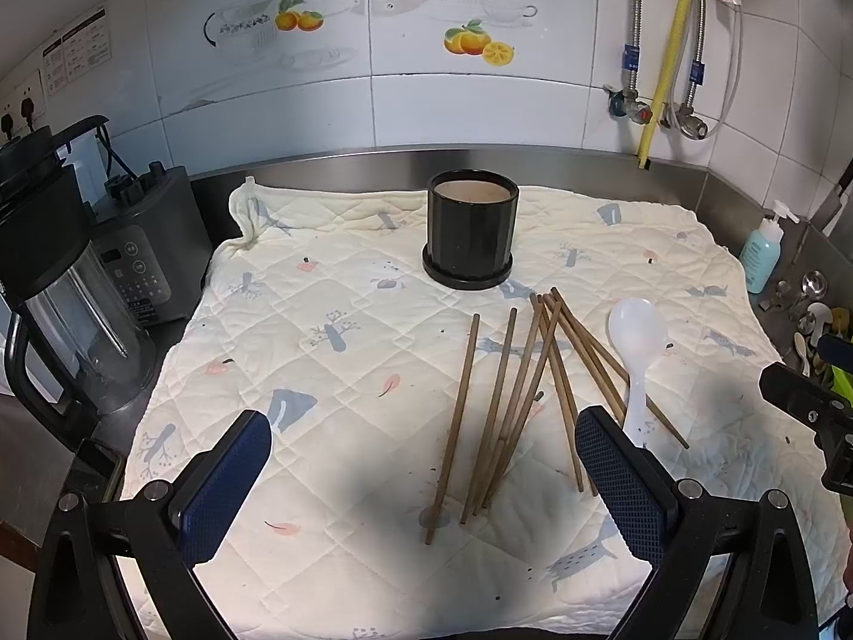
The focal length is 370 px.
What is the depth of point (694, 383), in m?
0.31
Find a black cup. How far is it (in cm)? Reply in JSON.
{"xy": [472, 207], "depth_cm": 36.5}
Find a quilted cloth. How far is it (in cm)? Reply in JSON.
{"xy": [322, 326], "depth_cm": 38.5}
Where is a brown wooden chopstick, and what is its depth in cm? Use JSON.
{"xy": [475, 323], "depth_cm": 38.4}
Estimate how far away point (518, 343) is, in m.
0.37
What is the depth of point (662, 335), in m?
0.36
